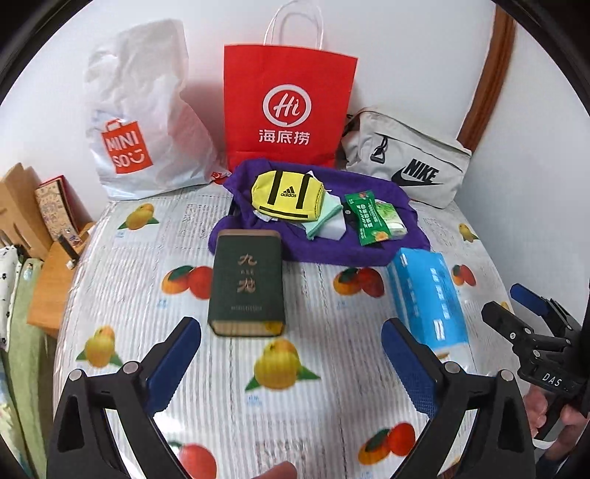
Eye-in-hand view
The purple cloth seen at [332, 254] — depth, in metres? 0.323
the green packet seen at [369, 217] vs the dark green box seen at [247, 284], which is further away green packet
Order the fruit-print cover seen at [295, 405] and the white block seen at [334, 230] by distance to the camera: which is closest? fruit-print cover
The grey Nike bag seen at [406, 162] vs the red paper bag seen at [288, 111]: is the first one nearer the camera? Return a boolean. False
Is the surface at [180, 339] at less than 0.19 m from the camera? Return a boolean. True
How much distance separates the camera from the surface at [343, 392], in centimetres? 23.0
